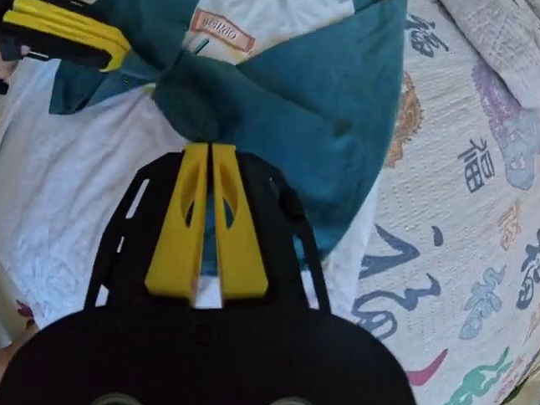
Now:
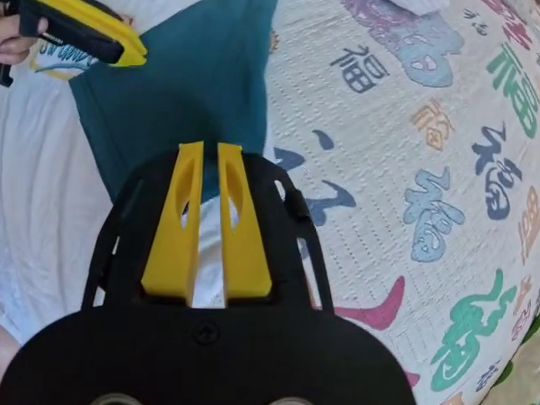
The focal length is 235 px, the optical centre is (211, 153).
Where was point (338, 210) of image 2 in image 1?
[427, 298]
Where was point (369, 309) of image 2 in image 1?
[417, 371]
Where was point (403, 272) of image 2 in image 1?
[449, 346]
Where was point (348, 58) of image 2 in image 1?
[471, 153]
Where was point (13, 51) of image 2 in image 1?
moved
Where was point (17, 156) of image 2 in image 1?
[102, 179]
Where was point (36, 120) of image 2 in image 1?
[131, 141]
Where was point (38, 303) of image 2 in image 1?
hidden
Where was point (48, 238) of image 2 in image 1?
hidden
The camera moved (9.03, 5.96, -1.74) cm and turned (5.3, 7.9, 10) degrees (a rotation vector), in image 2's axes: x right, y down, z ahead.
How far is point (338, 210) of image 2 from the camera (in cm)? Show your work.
Same point in image 1: (427, 298)
Lens distortion: too large to triangulate
Estimated depth ≈ 15.3 cm
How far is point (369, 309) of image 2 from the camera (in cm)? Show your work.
Same point in image 1: (417, 371)
Lens distortion: too large to triangulate
Estimated depth ≈ 13.0 cm
